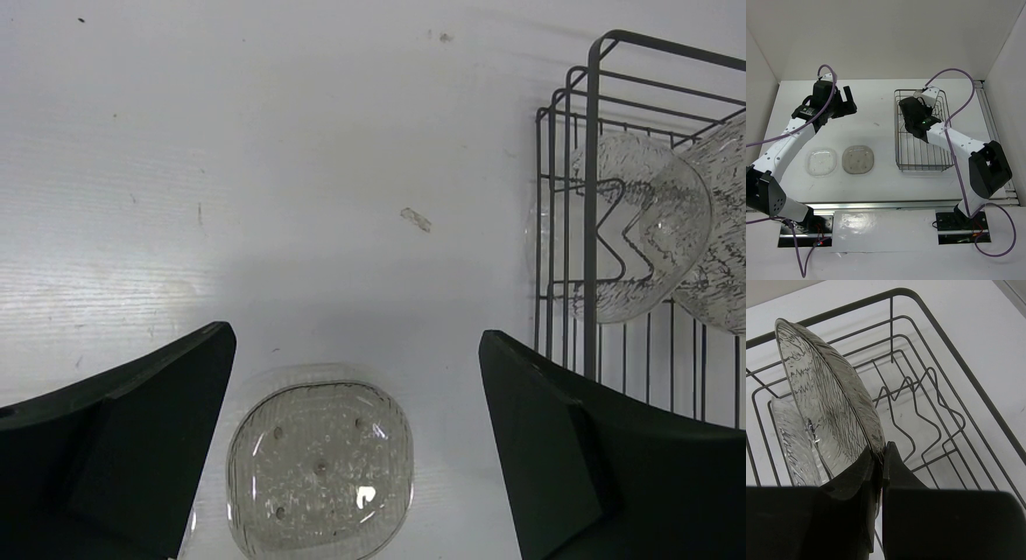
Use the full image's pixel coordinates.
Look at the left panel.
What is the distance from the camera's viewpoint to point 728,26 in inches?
20.28

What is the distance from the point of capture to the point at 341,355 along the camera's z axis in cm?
36.9

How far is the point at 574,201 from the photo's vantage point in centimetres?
42.4

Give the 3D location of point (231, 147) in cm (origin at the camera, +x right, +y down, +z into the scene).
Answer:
(-10.8, -10.4, 34.7)

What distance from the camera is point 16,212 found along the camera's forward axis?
30.3cm

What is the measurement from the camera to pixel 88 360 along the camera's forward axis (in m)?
0.31

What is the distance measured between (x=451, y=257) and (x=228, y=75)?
0.23 m

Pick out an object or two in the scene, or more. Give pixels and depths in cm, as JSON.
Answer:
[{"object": "small pale scuff", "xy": [415, 218], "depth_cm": 39.2}]

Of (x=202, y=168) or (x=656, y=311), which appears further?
(x=656, y=311)

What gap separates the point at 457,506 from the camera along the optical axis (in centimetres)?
39.7

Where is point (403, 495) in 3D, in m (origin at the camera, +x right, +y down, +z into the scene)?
(0.025, 0.174, 0.376)

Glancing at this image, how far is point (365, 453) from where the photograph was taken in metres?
0.37

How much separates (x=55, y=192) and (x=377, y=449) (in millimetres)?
303

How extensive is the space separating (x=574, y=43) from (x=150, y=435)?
19.96 inches

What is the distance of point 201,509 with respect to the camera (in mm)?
333

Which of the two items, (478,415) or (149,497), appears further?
(478,415)

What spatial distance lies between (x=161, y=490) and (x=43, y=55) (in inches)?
13.44

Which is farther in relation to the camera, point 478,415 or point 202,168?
point 478,415
